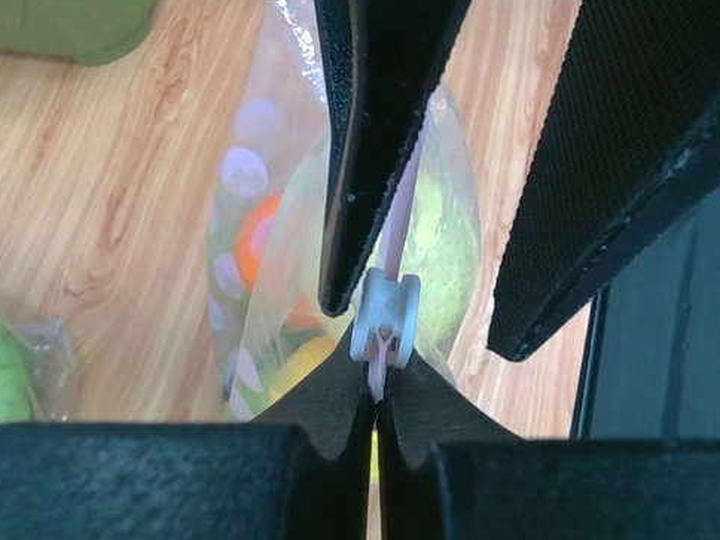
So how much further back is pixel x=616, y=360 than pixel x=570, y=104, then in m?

0.317 m.

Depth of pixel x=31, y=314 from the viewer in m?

0.424 m.

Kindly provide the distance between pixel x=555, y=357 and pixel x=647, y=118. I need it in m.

0.367 m.

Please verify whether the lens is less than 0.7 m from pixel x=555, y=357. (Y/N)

Y.

